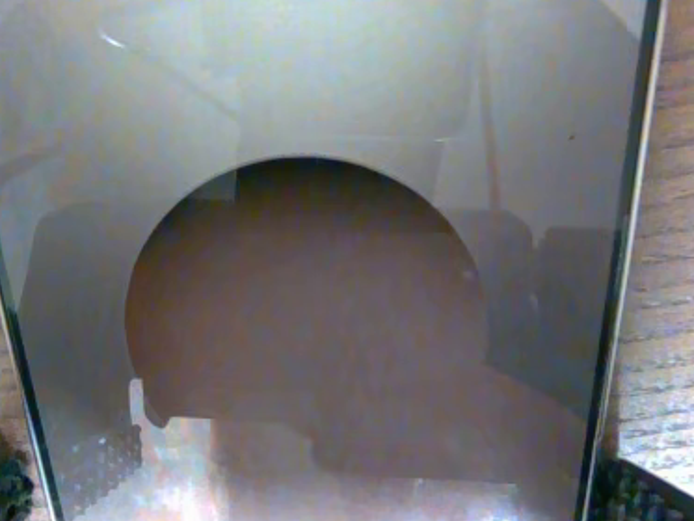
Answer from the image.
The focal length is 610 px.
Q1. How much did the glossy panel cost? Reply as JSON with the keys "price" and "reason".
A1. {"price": null, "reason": "The photo can't show what the panel cost."}

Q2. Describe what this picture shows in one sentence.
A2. A glossy, reflective grey panel with dark side edges and a large dark brownish rounded shape in its middle sits on a wood-grain surface, with dark textured pieces at the lower corners.

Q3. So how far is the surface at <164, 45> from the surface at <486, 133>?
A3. 1.4 inches.

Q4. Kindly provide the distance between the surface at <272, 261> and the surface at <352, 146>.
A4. 0.7 inches.

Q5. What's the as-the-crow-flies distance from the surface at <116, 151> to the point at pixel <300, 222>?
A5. 0.9 inches.

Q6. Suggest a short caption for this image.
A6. Reflective panel on a wood-grain surface

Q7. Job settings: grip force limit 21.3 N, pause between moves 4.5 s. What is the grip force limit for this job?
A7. 21.3 N

